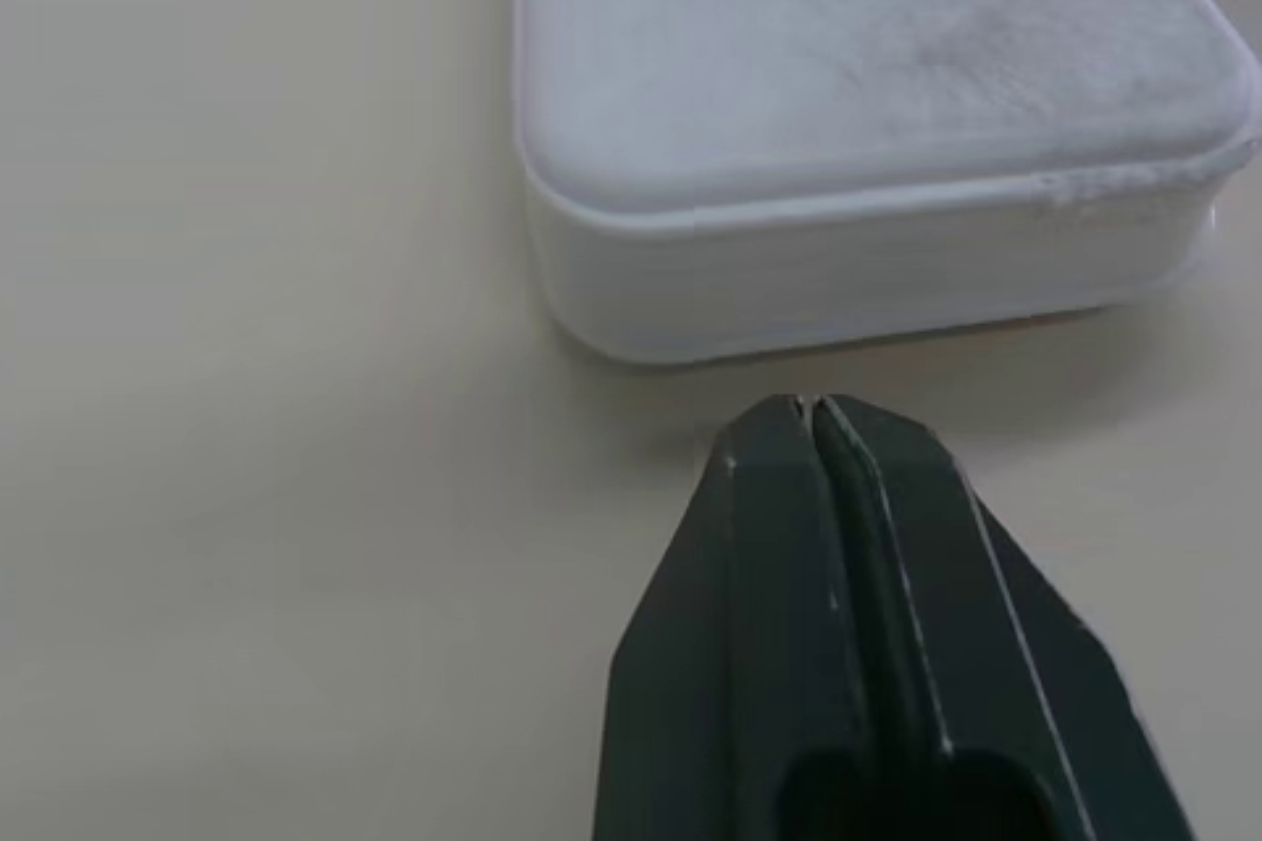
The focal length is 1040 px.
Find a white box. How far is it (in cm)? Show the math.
Pixel: (871, 69)
Edges: (516, 42), (1242, 42)
Size in pixels = 1242 - 516 = 726 px
Physical size ≈ 7.4 cm
Depth = focal length × physical size / size in pixels = 1040 × 7.4 / 726 = 10.6 cm
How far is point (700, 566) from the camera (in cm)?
6.8
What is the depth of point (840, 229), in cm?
9.9
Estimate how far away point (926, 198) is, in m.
0.097
